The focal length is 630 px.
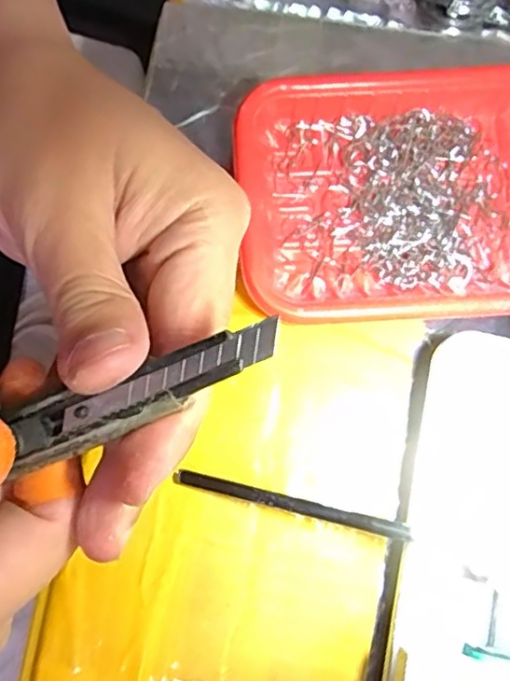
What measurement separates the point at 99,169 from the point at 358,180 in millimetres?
141

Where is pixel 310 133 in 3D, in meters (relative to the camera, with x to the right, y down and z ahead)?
(0.025, -0.093, 0.277)

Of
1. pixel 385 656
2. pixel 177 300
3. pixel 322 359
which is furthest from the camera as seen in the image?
pixel 322 359

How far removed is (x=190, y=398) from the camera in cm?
15.3

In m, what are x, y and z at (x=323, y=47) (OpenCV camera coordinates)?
(0.033, -0.140, 0.294)

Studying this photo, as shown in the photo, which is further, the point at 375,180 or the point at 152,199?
the point at 375,180

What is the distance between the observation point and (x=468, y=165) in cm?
27.6

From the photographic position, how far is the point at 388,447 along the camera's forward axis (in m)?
0.26

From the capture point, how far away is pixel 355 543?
9.65 inches

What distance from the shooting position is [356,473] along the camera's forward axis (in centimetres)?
25.2

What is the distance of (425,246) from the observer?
26.3 centimetres

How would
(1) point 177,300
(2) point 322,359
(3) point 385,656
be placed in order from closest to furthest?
(1) point 177,300
(3) point 385,656
(2) point 322,359

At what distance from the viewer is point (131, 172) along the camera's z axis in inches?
6.61

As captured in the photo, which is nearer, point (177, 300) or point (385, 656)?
point (177, 300)

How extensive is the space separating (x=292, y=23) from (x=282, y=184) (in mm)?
87

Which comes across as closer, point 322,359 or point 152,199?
point 152,199

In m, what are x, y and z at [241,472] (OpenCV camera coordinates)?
(-0.005, 0.051, 0.246)

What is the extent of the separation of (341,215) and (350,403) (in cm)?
8.0

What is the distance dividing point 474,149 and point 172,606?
22.7 centimetres

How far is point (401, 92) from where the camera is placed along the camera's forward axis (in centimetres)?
27.0

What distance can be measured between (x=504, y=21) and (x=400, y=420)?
203 millimetres

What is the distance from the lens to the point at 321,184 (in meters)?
0.27

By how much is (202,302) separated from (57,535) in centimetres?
7.0
